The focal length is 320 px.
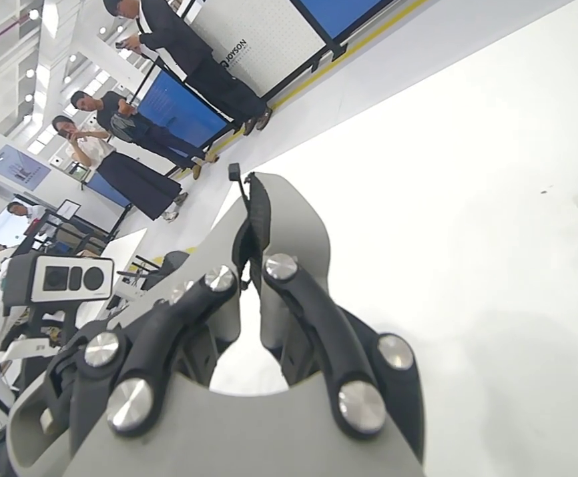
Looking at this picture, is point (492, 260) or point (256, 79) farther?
point (256, 79)

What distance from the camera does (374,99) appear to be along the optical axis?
64.44 inches

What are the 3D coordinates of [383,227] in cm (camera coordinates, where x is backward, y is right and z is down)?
(-33.6, 10.1, -1.5)

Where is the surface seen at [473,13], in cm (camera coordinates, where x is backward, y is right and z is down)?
(-139.5, 87.5, -107.7)

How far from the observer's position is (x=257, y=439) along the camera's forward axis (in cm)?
6.1

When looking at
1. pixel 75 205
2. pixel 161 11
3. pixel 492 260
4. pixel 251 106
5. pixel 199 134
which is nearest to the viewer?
pixel 492 260

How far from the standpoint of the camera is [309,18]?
2064 mm

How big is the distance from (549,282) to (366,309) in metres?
0.132

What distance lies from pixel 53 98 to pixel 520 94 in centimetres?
629.7

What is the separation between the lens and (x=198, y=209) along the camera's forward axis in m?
2.787

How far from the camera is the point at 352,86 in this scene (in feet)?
6.121

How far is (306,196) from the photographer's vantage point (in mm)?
466

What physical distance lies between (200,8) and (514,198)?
2.760m

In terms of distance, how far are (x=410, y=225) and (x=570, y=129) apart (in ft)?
0.453

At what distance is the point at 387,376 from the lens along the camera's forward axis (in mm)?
73

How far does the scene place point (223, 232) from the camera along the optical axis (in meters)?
0.108

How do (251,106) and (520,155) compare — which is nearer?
(520,155)

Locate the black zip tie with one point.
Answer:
(235, 171)
